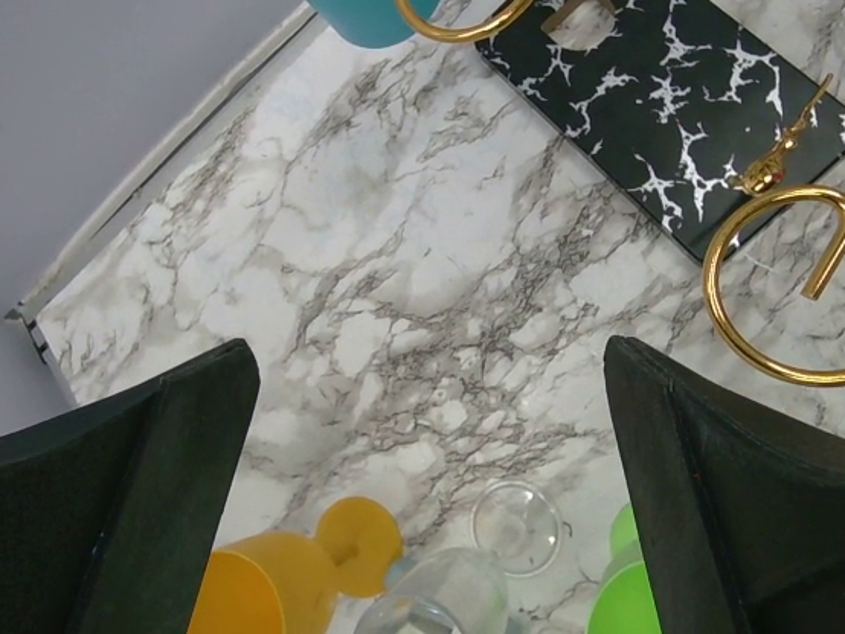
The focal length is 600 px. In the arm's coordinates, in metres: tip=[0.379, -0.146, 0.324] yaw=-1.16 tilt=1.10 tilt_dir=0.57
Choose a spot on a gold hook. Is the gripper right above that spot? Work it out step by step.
Gold hook: pixel (502, 20)
Where the gripper would land: (567, 382)
Gap right in the image ≈ 0.014 m (measured parallel to the ground, though from here the point appears left of the landing spot)
Gap up in the image ≈ 0.108 m
Image right, in the arm's axes = (cos(yaw), sin(yaw)) = (cos(-1.16), sin(-1.16)) = (0.399, -0.917)
Image up, in the arm's axes = (-sin(yaw), cos(yaw)) = (0.917, 0.399)
Move = gap right * image right + gap up * image up = 0.014 * (0.399, -0.917) + 0.108 * (0.917, 0.399) = (0.105, 0.030) m
New position = tip + move = (0.379, -0.146) + (0.105, 0.030) = (0.484, -0.116) m
Distance to move = sqrt(0.105^2 + 0.030^2) = 0.109 m
Lined up (within 0.02 m)? 0.109 >= 0.02, so no
